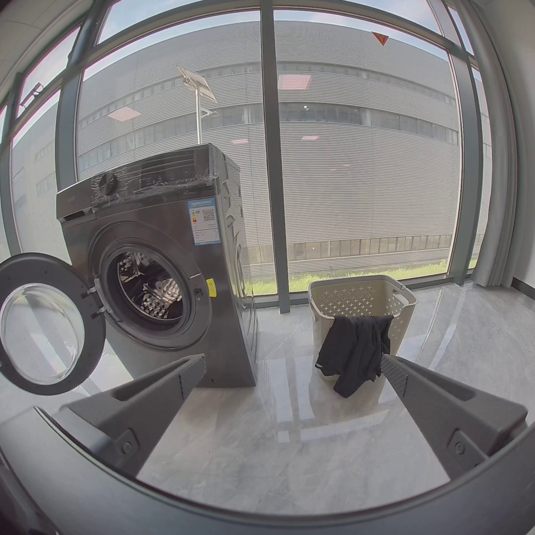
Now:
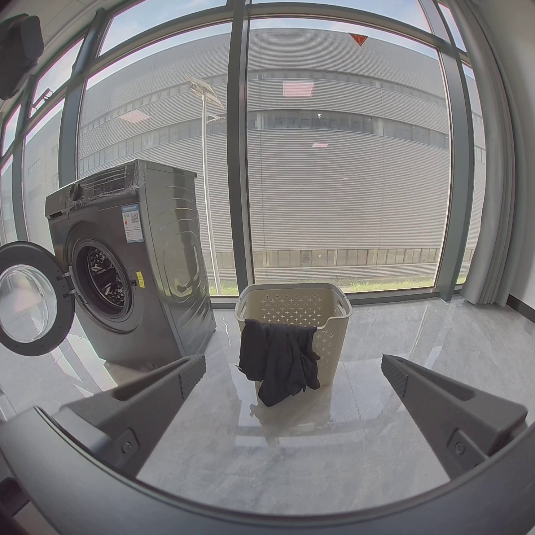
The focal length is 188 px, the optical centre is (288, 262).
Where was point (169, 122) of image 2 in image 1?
[191, 111]
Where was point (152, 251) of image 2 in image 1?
[227, 252]
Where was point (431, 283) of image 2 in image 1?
[444, 269]
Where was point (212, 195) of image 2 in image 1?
[245, 190]
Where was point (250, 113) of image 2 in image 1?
[284, 105]
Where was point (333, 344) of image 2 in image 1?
[400, 329]
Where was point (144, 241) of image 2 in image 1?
[220, 242]
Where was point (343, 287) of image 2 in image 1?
hidden
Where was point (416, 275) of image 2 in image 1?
[433, 262]
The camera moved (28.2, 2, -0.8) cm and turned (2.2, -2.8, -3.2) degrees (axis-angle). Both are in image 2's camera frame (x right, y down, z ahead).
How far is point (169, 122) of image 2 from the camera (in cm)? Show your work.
Match in image 1: (191, 111)
Lens distortion: too large to triangulate
Estimated depth ~ 86.4 cm
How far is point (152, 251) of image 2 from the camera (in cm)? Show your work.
Match in image 1: (227, 252)
Lens distortion: too large to triangulate
Estimated depth ~ 49.5 cm
